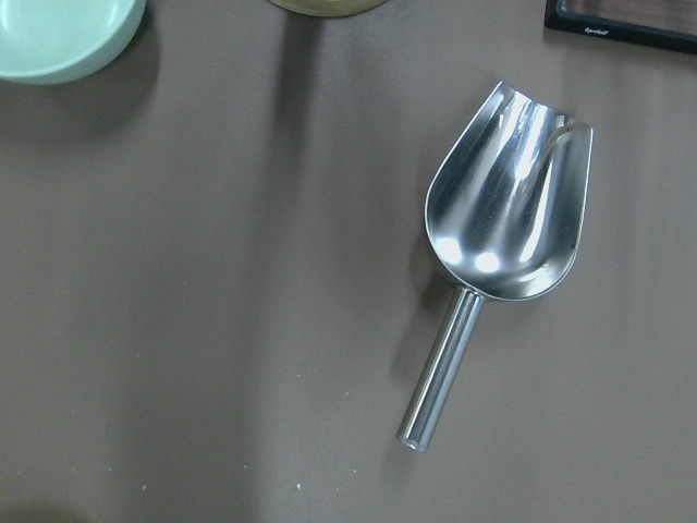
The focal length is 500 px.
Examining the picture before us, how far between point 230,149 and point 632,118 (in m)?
0.28

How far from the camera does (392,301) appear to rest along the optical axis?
33.2cm

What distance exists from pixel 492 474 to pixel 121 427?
24.1 centimetres

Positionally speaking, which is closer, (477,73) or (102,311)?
(102,311)

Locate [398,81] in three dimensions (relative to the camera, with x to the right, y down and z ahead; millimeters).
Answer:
(32, -120, 338)

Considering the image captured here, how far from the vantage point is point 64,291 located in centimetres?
31.9

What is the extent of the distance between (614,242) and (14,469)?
1.364 ft

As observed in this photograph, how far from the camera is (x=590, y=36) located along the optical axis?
34.8cm

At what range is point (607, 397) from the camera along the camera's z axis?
0.34 metres

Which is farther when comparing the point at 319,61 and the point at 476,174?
the point at 319,61

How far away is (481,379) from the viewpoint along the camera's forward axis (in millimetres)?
333

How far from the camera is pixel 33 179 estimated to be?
0.32 meters

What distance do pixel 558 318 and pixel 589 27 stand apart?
197 millimetres

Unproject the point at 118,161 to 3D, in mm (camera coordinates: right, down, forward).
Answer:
(-149, -63, 324)

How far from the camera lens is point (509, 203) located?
1.036 ft

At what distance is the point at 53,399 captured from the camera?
0.32 meters

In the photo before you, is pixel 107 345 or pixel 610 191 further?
pixel 610 191

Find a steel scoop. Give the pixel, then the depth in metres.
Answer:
(508, 233), 0.312 metres
